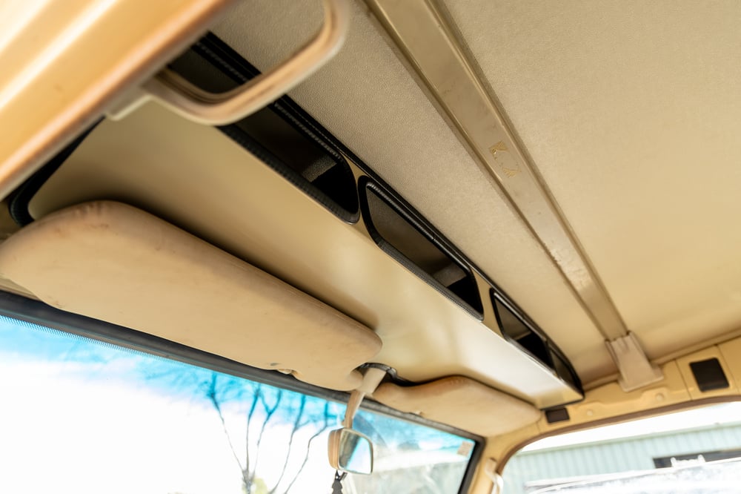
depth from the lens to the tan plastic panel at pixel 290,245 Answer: 78.6 centimetres
